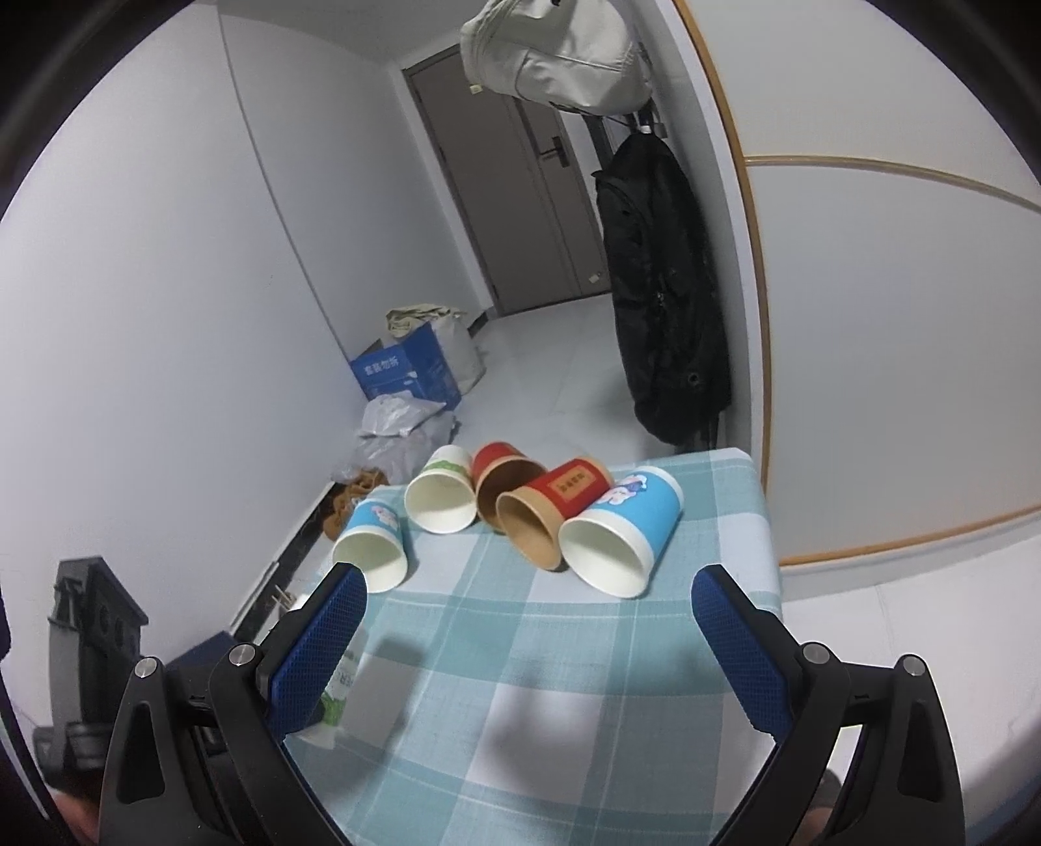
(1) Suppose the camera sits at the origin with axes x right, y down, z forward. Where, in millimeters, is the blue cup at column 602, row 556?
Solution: (54, 80, 291)
